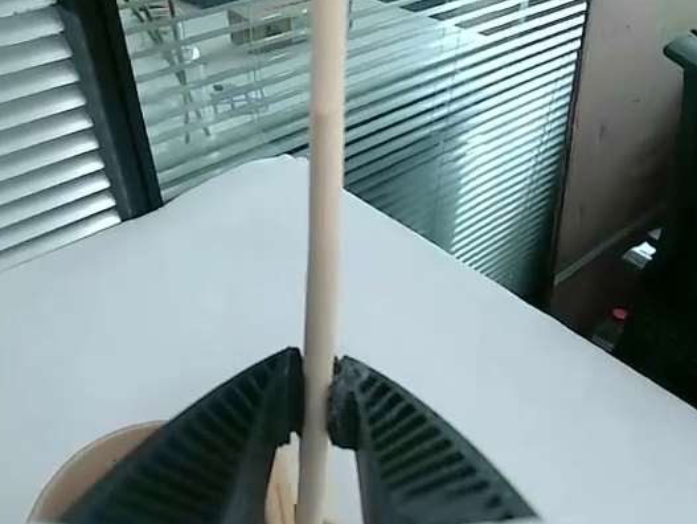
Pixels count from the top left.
Find the depth of point column 138, row 50. Use a full sentence.
The depth of point column 138, row 50 is 57.7 cm.
I need to know which of point column 513, row 340 and point column 512, row 174 is farther from the camera. Use a full sentence.
In terms of distance to the camera, between point column 513, row 340 and point column 512, row 174 the larger belongs to point column 512, row 174.
How much distance lies between point column 138, row 50 and point column 44, row 86, point to point? Use a full sentence.
A string stretched from point column 138, row 50 to point column 44, row 86 would measure 9.7 cm.
Estimate how far from the lens point column 556, row 136 is. Use a full sentence.
From where the picture was taken, point column 556, row 136 is about 109.9 cm away.
Point column 419, row 118 is how far from the camera? Use a full sentence.
In camera coordinates, point column 419, row 118 has a depth of 86.0 cm.
